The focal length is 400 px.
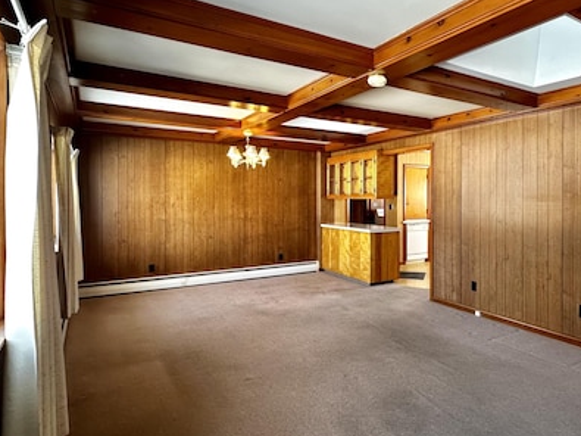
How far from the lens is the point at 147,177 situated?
6234 mm

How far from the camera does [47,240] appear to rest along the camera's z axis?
5.67 feet

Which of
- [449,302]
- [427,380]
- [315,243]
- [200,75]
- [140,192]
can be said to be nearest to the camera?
[427,380]

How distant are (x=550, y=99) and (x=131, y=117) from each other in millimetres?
4409

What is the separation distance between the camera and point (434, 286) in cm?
494

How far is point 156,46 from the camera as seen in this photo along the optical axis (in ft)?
9.33

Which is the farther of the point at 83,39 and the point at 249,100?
the point at 249,100

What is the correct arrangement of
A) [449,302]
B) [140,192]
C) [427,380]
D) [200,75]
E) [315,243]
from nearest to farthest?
1. [427,380]
2. [200,75]
3. [449,302]
4. [140,192]
5. [315,243]

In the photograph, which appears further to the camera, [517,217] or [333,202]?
[333,202]

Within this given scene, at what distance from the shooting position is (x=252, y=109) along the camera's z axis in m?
4.37

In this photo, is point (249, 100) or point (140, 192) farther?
point (140, 192)

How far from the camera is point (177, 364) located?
3318 mm

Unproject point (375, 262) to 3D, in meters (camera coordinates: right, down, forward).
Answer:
(1.33, 0.68, 5.93)

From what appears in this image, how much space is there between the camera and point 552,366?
289 cm

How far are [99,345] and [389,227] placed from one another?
4.28m

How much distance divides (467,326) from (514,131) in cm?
210

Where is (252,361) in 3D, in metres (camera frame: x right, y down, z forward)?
(-0.28, 1.16, 3.28)

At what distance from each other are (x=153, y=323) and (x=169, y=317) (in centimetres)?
23

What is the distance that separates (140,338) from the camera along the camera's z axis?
4.00 meters

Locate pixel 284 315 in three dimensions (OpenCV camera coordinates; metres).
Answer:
(-0.03, 1.10, 4.51)

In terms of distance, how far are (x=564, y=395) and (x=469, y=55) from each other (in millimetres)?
2424

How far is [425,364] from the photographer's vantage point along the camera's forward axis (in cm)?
304

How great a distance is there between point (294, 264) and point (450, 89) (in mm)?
4599
